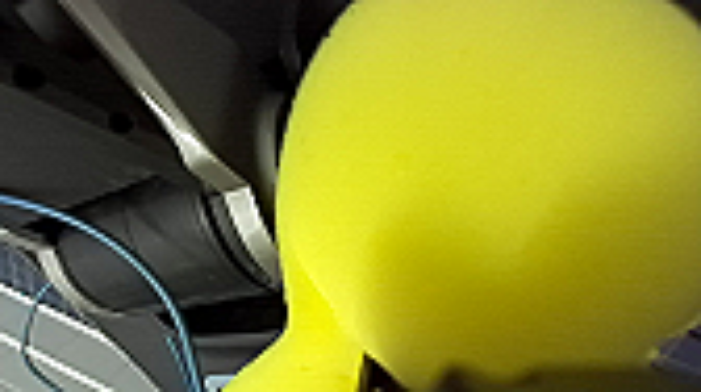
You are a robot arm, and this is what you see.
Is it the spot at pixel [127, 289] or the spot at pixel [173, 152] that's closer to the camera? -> spot at pixel [173, 152]
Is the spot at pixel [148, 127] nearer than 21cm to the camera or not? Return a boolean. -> true
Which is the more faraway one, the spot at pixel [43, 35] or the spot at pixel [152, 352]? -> spot at pixel [152, 352]
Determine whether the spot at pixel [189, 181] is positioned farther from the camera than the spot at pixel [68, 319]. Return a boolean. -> false
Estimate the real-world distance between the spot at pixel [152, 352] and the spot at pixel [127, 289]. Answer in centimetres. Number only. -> 19.1
